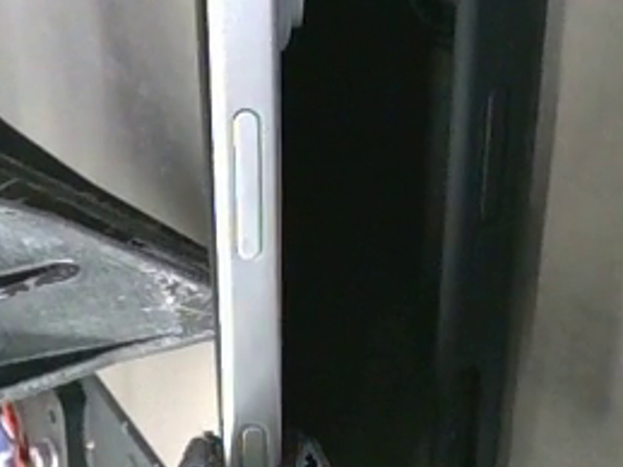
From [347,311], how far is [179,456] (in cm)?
12.2

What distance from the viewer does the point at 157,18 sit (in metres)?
0.218

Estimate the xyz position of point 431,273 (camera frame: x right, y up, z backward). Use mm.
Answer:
(19, -6, -148)

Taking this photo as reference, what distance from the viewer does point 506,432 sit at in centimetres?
14.4

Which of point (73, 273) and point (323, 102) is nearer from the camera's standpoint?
point (323, 102)

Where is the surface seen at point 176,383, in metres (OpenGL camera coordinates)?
(-0.037, -0.042, -0.257)

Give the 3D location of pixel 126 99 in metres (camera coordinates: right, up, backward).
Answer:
(-0.047, 0.034, -0.244)

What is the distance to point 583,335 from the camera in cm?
12.6

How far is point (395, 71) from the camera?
14.6 centimetres

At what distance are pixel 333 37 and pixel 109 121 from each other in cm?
11.7

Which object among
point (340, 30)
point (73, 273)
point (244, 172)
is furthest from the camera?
point (73, 273)

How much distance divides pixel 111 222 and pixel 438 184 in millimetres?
82

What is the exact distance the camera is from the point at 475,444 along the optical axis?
0.146 m

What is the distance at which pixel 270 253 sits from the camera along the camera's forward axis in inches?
4.46

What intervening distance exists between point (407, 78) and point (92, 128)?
0.147 m

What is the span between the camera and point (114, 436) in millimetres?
313

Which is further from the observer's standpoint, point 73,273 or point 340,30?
point 73,273

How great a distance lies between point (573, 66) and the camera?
119 mm

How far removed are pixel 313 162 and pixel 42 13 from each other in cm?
15.1

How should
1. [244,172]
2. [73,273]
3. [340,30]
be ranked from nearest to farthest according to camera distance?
[244,172]
[340,30]
[73,273]

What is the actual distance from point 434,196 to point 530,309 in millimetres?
23

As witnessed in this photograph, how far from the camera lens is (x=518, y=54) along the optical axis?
0.413ft

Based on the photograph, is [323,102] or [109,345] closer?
[323,102]
